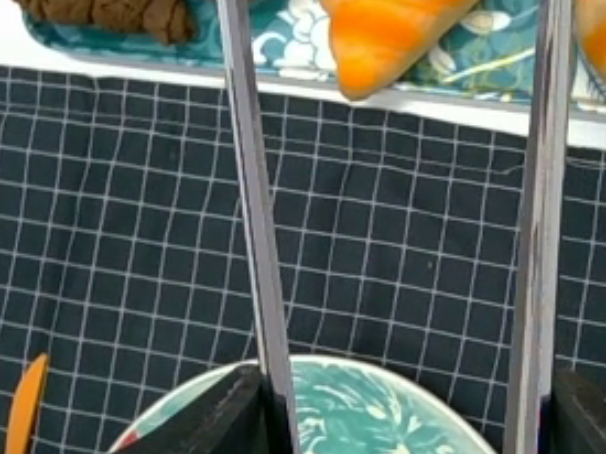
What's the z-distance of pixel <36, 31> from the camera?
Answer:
0.440 meters from the camera.
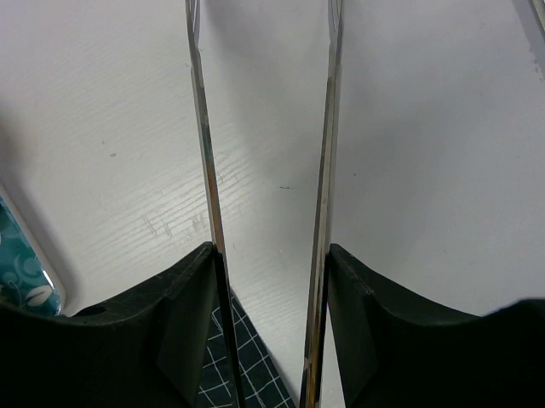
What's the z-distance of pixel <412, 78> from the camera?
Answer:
0.215 meters from the camera.
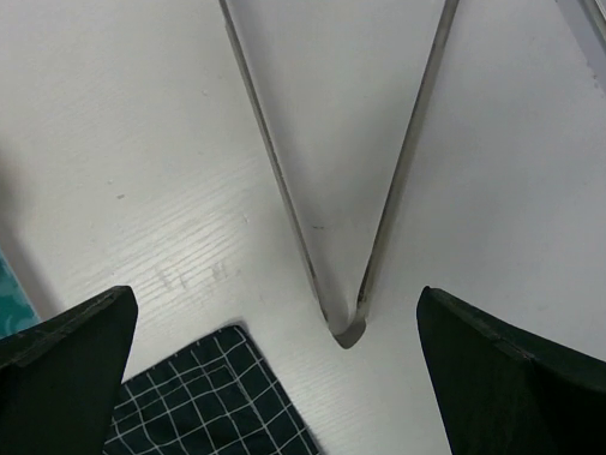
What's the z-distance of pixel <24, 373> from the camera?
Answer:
0.083 meters from the camera.
